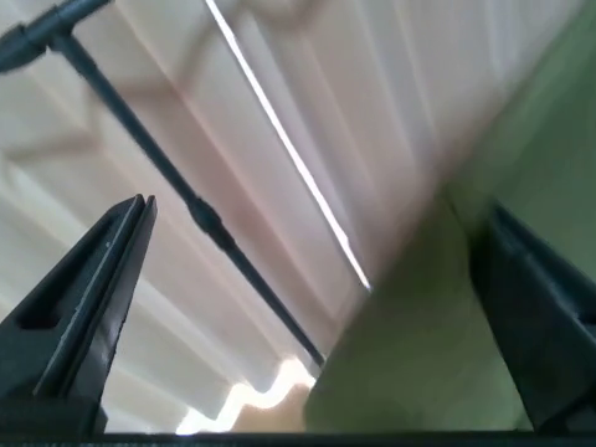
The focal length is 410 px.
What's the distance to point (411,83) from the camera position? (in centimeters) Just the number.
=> 73.1
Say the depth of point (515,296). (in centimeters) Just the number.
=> 11.3
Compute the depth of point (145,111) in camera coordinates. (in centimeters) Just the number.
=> 61.9
